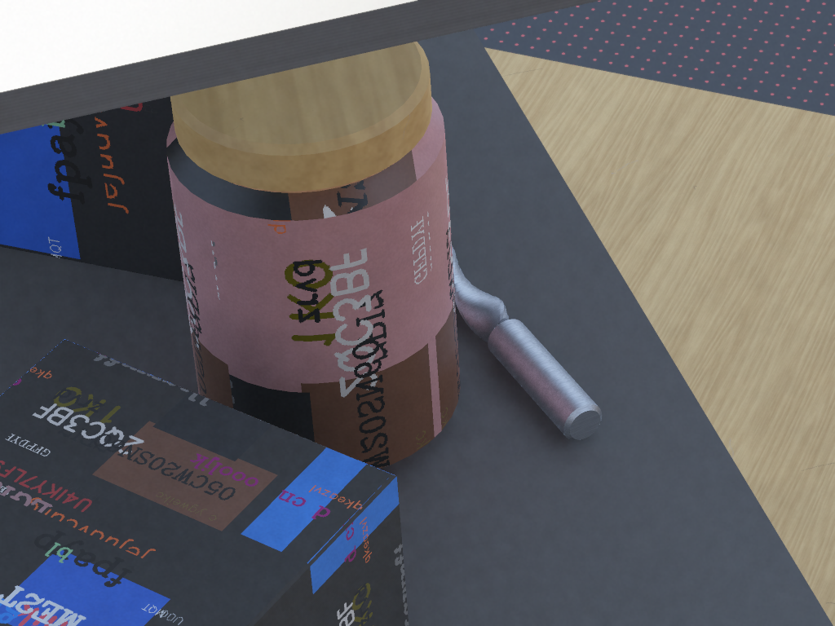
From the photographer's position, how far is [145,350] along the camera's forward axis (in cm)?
85.5

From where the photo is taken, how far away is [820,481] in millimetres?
1227

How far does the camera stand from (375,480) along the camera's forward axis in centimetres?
71.5

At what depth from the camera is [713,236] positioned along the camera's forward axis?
53.41 inches

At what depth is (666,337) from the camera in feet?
4.28

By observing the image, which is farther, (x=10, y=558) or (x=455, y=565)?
(x=455, y=565)

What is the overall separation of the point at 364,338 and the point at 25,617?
5.18 inches

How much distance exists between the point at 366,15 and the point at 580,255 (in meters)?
0.41

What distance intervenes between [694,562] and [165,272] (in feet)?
0.64

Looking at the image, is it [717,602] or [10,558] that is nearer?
[10,558]

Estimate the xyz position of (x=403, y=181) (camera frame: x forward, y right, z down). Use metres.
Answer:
(0.753, -0.004, -0.033)

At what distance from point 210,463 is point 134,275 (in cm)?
16.9

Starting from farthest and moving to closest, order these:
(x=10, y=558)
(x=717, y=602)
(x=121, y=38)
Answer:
(x=717, y=602) > (x=10, y=558) > (x=121, y=38)

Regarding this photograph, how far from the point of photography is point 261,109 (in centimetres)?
74.8

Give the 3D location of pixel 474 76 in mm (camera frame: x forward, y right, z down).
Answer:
(952, 18, -76)

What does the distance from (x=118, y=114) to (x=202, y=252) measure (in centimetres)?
9.3

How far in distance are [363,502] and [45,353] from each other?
0.18 meters

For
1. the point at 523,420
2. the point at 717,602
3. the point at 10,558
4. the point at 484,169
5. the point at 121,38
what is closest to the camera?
the point at 121,38

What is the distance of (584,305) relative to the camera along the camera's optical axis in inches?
33.86

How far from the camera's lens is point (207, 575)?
693 mm

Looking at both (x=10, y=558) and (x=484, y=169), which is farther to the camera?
(x=484, y=169)

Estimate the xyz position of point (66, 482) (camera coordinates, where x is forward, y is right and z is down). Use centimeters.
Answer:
(72.1, -8.5, 4.1)

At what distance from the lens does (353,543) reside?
710 mm
